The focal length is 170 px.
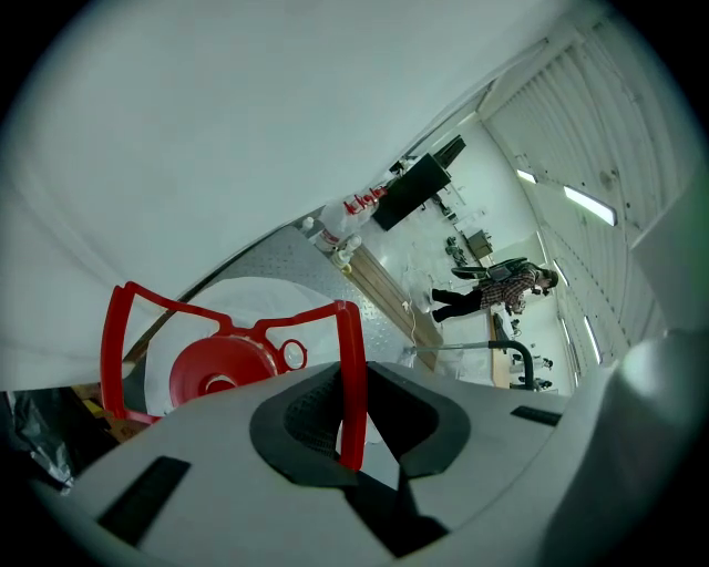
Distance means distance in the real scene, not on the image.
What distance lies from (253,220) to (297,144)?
0.326m

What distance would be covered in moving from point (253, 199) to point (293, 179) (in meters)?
0.182

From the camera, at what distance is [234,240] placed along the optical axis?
22.13 inches

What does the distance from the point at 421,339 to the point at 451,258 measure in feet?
8.915

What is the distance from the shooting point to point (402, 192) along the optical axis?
70.42 inches

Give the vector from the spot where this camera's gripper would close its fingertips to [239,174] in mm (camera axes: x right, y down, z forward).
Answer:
(-300, -337, 235)

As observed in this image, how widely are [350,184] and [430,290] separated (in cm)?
192.4

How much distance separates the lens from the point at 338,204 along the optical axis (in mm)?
1158

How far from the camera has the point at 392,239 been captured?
2268mm

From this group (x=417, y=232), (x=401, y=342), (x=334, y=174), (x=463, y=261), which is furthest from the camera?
(x=463, y=261)

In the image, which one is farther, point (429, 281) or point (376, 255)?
point (429, 281)

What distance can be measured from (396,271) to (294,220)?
145.0 cm

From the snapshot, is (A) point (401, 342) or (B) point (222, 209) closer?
(B) point (222, 209)

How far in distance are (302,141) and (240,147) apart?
20.9cm

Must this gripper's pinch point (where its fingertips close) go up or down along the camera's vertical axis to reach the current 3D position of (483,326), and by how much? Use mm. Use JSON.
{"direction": "down", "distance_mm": 472}

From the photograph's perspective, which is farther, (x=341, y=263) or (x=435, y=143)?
(x=435, y=143)

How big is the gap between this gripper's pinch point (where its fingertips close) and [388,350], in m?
0.899

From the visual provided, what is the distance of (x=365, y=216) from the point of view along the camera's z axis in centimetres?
132.8

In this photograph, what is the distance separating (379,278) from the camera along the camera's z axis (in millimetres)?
1604

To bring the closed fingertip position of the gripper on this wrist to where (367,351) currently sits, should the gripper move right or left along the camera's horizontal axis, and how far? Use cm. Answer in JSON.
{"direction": "right", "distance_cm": 7.3}

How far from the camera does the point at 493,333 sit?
155.3 centimetres

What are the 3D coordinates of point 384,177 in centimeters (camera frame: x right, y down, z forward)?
(44.8, -141.6, 202.2)

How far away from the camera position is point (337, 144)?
54.9 centimetres

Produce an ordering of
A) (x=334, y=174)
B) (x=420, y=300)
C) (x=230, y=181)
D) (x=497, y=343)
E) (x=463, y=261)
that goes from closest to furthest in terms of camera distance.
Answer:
(x=230, y=181) < (x=497, y=343) < (x=334, y=174) < (x=420, y=300) < (x=463, y=261)

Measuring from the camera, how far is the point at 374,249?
194.1cm

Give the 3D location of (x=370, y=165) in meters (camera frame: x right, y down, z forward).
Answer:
(0.139, -0.864, 1.085)

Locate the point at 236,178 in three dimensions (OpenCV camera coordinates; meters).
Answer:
(-0.303, -0.274, 0.348)
